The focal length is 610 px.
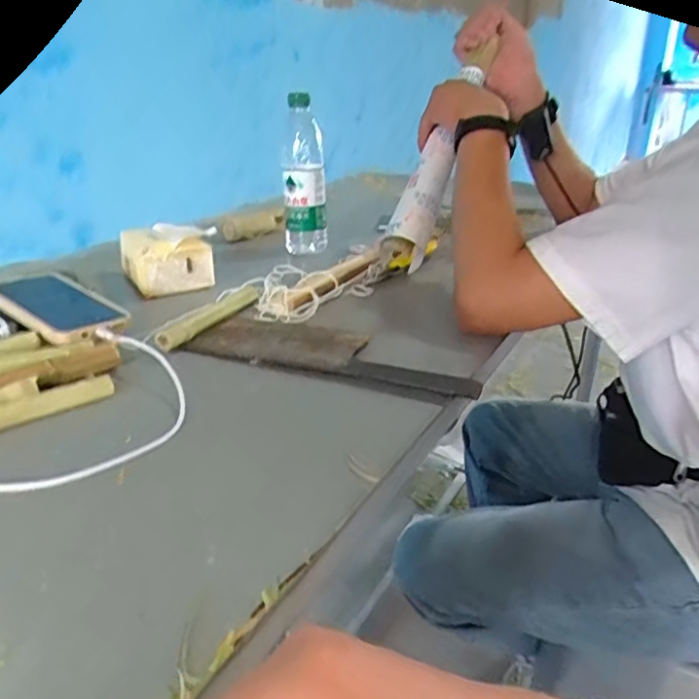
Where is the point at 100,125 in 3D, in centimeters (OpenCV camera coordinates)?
(-83.1, -75.0, 203.2)

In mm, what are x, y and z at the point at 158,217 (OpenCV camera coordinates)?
(-681, -469, 2163)

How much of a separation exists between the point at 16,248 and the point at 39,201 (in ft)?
0.389

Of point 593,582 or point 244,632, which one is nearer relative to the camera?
point 244,632

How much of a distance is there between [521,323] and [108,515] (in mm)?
423

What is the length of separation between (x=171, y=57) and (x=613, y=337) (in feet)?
5.764

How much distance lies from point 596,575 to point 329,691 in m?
0.595

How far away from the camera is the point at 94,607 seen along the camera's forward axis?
1.054 ft

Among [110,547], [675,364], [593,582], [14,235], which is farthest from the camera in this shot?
[14,235]

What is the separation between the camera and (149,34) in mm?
1855

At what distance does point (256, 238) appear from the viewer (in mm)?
1002

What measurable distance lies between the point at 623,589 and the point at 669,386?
0.786 ft

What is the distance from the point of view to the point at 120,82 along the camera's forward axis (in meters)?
1.958

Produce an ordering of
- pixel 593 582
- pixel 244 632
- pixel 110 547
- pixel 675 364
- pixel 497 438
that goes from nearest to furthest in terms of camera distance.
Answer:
pixel 244 632 < pixel 110 547 < pixel 675 364 < pixel 593 582 < pixel 497 438

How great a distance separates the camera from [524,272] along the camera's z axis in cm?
59.5

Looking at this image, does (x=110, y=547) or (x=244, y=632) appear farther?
(x=110, y=547)

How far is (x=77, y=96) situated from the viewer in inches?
77.34

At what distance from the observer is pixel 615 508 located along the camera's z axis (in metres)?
0.761

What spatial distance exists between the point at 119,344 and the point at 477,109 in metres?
0.574

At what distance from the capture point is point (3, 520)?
0.376 meters

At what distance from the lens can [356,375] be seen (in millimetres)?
537

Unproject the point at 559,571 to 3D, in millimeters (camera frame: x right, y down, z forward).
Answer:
(249, 264, 721)
